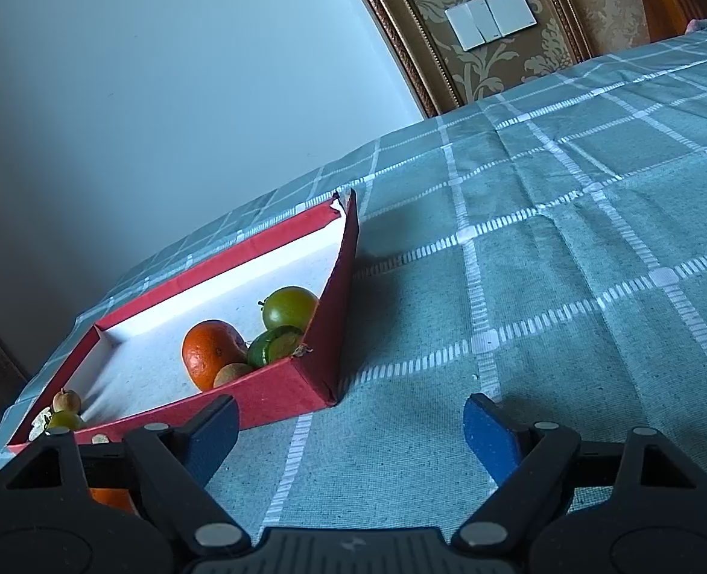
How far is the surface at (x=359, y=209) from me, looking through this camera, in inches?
About 16.9 inches.

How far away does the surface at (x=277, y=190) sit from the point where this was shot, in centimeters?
Looks like 68.5 centimeters.

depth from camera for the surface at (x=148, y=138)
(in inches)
Close to 33.2 inches.

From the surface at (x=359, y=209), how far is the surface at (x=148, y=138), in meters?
Estimated: 0.647 meters.

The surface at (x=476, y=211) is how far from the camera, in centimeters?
About 30.5 centimeters from the camera.

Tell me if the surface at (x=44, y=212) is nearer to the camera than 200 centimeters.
yes

